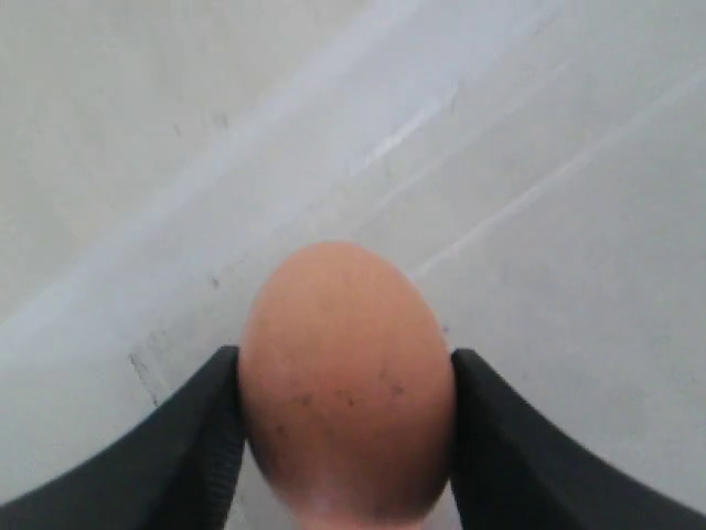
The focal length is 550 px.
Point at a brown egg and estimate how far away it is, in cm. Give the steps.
Pixel: (346, 374)
Opposite edges: (239, 384), (452, 384)
Size in the image = 452 - 239 = 213 px
Actual size ≈ 4.0 cm
Depth = focal length * actual size / size in the image = 550 * 4.0 / 213 = 10.3 cm
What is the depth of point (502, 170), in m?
0.17
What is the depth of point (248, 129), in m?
0.18
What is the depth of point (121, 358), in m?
0.19
